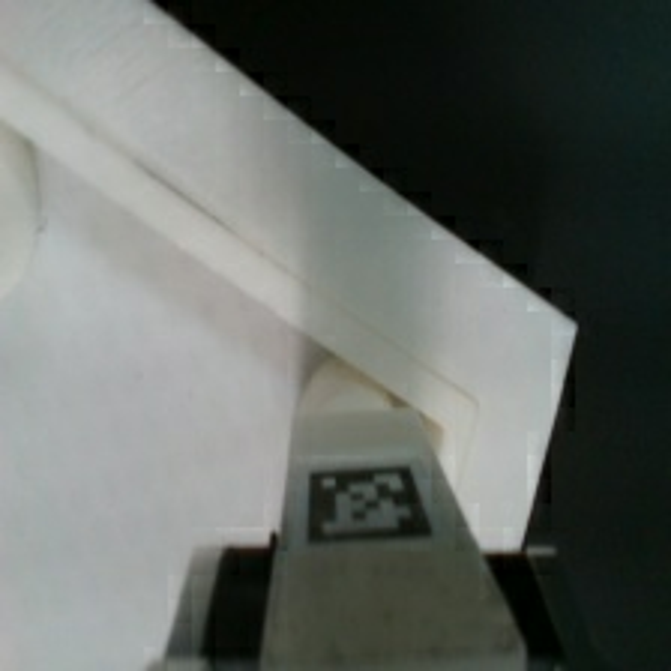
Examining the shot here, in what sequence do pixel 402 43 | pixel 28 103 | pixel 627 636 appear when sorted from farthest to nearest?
pixel 627 636 > pixel 402 43 > pixel 28 103

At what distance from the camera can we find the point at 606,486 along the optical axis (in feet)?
0.525

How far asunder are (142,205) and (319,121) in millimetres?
53

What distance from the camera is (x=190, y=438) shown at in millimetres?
147

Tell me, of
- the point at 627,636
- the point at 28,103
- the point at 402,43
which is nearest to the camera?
the point at 28,103

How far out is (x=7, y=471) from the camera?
0.145 meters

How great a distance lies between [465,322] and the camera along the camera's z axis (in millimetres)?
122

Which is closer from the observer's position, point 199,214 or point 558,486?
point 199,214

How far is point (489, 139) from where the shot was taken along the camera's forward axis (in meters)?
0.145

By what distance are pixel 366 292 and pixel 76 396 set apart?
0.091 metres

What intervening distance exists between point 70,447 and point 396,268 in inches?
4.11

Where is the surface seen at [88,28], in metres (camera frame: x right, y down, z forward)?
(-0.058, -0.039, 0.109)

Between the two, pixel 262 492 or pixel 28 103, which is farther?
pixel 262 492

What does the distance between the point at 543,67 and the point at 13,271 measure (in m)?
0.158

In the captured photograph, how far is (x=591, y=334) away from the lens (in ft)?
0.505

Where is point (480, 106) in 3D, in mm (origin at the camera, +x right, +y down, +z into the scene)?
(43, -38, 144)

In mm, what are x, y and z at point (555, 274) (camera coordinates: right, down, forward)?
(68, -10, 151)

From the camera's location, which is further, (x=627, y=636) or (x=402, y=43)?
(x=627, y=636)

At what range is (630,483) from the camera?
0.160m

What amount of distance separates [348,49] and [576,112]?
71mm

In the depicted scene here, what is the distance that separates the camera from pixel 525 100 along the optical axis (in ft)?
0.474

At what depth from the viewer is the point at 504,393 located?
12.4 centimetres

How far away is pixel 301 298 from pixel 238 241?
1.7cm
